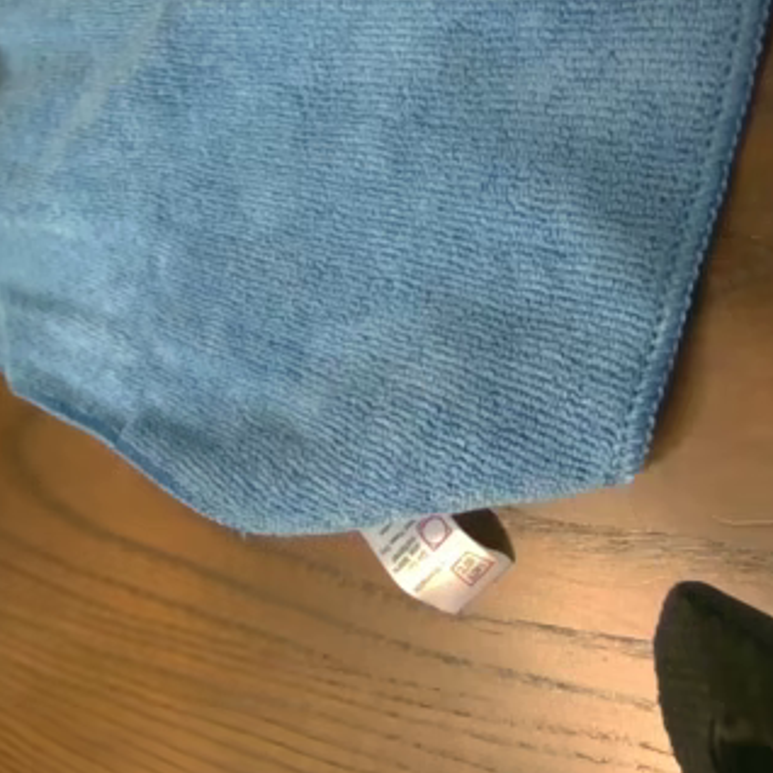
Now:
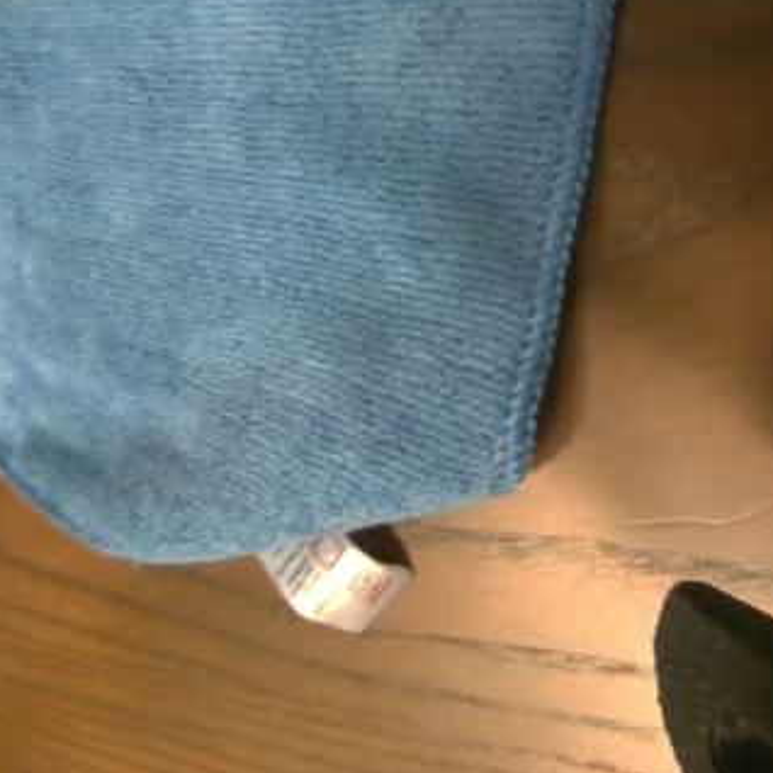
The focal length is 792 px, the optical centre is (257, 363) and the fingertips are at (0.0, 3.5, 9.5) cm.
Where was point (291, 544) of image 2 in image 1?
[398, 523]
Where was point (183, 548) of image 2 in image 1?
[295, 519]
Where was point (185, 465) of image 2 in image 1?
[303, 444]
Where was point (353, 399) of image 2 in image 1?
[479, 390]
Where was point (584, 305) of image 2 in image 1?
[709, 318]
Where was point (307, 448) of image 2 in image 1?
[430, 432]
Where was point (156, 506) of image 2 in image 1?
[272, 479]
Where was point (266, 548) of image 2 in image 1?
[375, 525]
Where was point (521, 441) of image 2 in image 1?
[640, 434]
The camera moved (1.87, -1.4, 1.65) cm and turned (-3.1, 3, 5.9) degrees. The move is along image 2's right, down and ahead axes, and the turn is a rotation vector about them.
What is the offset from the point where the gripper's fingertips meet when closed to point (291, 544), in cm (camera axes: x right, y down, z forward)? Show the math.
In image 1: (398, 523)
Lens distortion: small
With the camera's turn undone = (398, 523) rotated by (3.1, -3, -5.9) degrees = (368, 465)
Parallax in y = 465 - 544 = -79 px
Pixels from centre = 465 - 363 = 102 px
Depth = (focal length * move down - pixels from centre * move ahead) / parallax = (792 * (-1.4) - 102 * 1.65) / (-79) = (-1108.8 - 168.3) / (-79) = -1277.1 / (-79) = 16.2 cm
Right of the camera = (x - centre x) * depth / focal length = (291 - 257) * 16.2 / 792 = 0.7 cm
Down from the camera = (y - centre y) * depth / focal length = (544 - 363) * 16.2 / 792 = 3.7 cm
Offset = (right, down, depth) - fingertips = (0.7, 3.7, 16.2) - (0.0, 3.5, 9.5) = (0.7, 0.2, 6.7) cm
Between the fingers? no
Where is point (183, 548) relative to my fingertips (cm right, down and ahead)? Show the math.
In image 1: (295, 519)
Lens distortion: small
With the camera's turn undone = (295, 519) rotated by (3.1, -3, -5.9) degrees = (267, 472)
Parallax in x = 267 - 183 = 84 px
Pixels from centre = 267 - 257 = 10 px
Depth = (focal length * move right - pixels from centre * move ahead) / parallax = (792 * 1.87 - 10 * 1.65) / 84 = (1481.04 - 16.5) / 84 = 1464.54 / 84 = 17.4 cm
Right of the camera = (x - centre x) * depth / focal length = (183 - 257) * 17.4 / 792 = -1.6 cm
Down from the camera = (y - centre y) * depth / focal length = (548 - 363) * 17.4 / 792 = 4.1 cm
Offset = (right, down, depth) - fingertips = (-1.6, 4.1, 17.4) - (0.0, 3.5, 9.5) = (-1.6, 0.6, 7.9) cm
Between the fingers? no
